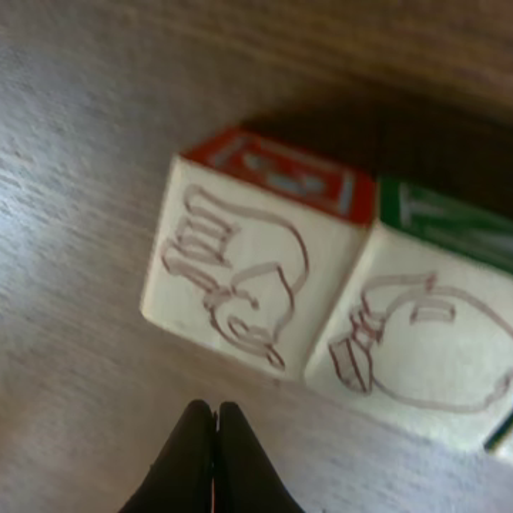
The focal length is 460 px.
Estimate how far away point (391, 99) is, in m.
0.082
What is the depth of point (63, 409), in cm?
14.9
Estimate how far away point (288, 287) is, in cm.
7.0
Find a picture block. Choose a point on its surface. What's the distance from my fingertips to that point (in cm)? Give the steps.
Where the fingertips would meet: at (210, 425), depth ≈ 9.5 cm
Picture block: at (463, 312), depth ≈ 6.2 cm
Forward = object depth - fingertip depth = 6.2 - 9.5 = -3.3 cm
Right of the fingertips ≈ 3.4 cm
Down from the fingertips ≈ -2.7 cm
Straight-line distance = √(forward² + right² + down²) = √((-3.3)² + 3.4² + (-2.7)²) = 5.5 cm
